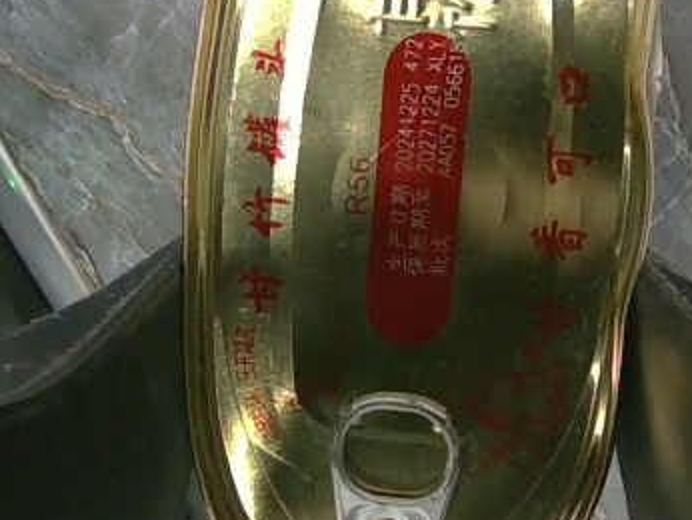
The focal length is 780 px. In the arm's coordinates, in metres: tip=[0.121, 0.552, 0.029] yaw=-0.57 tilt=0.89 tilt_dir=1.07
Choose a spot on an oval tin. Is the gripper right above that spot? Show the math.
Oval tin: pixel (421, 133)
Spot straight below the gripper: (404, 254)
Offset right in the picture ≈ 0.005 m
Offset up in the picture ≈ 0.022 m
Picture right, in the arm's axes = (cos(yaw), sin(yaw)) = (cos(-0.57), sin(-0.57)) = (0.842, -0.540)
Picture up, in the arm's axes = (-sin(yaw), cos(yaw)) = (0.540, 0.842)
Move = offset right × picture right + offset up × picture up = 0.005 × (0.842, -0.540) + 0.022 × (0.540, 0.842) = (0.016, 0.016) m
Goal = tip + move = (0.121, 0.552) + (0.016, 0.016) = (0.137, 0.568) m
Length of the move = √(0.016² + 0.016²) = 0.023 m
Lined up (within 0.02 m)? 0.023 ≥ 0.02, so no
